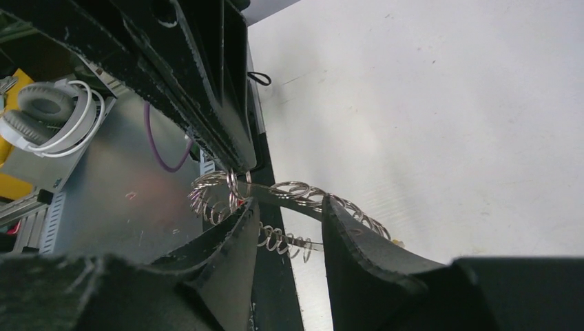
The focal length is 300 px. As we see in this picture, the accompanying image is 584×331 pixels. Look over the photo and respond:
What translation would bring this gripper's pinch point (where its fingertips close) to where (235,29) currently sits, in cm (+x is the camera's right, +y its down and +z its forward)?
(-2.8, -9.0, 0.4)

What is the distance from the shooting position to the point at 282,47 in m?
0.568

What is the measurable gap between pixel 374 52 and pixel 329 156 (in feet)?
0.638

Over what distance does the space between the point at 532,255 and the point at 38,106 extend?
3.067 ft

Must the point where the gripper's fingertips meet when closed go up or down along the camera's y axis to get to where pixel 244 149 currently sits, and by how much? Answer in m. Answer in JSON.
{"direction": "up", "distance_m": 0.027}

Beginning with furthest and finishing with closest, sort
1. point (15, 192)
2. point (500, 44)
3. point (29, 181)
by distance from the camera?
point (15, 192) > point (29, 181) > point (500, 44)

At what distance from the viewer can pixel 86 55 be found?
106mm

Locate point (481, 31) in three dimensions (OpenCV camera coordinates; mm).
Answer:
(270, -195, 420)

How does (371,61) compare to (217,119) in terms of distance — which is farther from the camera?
(371,61)

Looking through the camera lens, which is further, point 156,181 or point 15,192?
point 15,192

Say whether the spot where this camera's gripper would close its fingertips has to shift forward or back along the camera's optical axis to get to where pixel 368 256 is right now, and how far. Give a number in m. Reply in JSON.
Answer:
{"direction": "back", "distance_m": 0.073}

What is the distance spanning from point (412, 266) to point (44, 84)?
2.825 feet

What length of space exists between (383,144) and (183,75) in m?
0.328

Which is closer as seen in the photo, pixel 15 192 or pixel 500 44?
pixel 500 44

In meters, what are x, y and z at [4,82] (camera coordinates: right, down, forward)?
(-2.084, -0.619, 2.136)

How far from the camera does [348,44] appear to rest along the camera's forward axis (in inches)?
19.90

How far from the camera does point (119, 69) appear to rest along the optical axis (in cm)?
11.2

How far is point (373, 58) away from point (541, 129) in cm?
24.3

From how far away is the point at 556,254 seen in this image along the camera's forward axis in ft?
0.922

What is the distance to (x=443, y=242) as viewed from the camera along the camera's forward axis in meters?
0.322

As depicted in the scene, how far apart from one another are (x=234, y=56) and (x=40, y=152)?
2.251 feet

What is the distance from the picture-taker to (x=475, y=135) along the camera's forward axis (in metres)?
0.359

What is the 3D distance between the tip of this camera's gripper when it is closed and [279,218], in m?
0.264

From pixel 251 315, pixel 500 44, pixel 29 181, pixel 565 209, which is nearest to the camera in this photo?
pixel 565 209

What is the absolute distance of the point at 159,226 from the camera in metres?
0.484

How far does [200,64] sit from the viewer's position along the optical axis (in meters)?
0.116

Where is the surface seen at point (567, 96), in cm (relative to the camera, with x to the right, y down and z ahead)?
(31.7, -8.2, 34.0)
